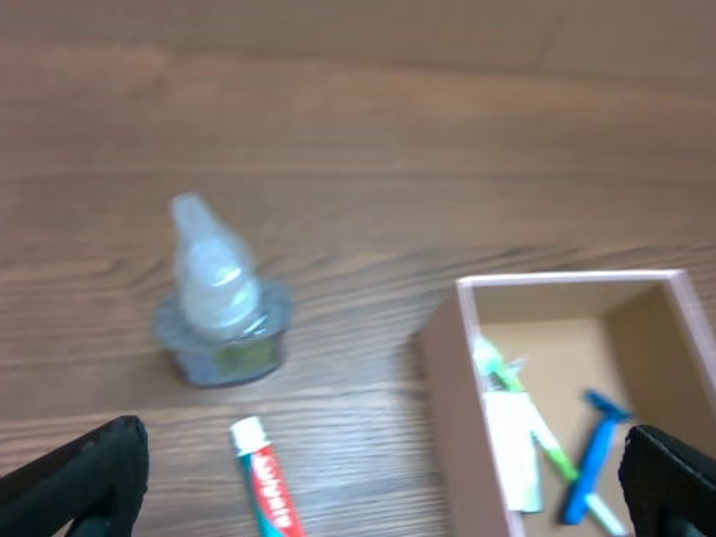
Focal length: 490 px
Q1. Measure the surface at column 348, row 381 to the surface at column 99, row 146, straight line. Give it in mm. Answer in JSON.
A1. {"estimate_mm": 307}

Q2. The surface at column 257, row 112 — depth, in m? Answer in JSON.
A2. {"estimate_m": 0.497}

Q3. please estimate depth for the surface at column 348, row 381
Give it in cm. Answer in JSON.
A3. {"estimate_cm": 39.0}

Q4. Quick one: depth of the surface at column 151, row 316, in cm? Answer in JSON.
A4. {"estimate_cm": 38.8}

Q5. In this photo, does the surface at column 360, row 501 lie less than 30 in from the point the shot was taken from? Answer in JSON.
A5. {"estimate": true}

